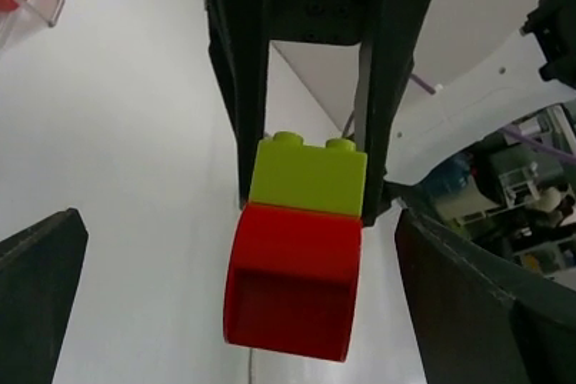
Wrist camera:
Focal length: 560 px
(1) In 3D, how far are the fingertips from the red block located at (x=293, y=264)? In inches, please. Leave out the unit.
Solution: 0.8
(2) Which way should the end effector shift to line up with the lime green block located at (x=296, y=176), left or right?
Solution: right
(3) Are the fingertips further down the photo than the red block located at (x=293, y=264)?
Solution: no
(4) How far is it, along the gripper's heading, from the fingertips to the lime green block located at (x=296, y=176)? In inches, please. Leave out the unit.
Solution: 0.7
